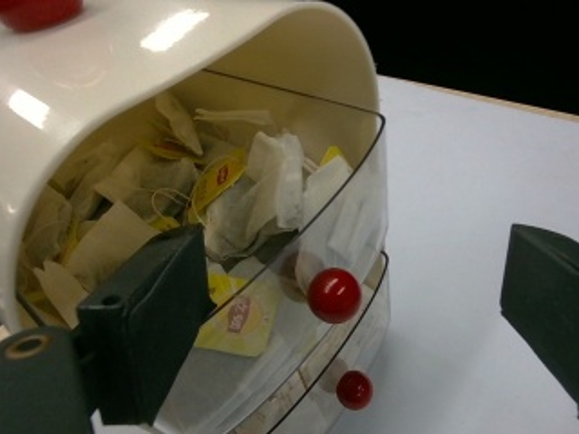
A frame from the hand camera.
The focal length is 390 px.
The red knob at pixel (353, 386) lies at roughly 0.191 m from the camera.
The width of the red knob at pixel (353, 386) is 0.017 m.
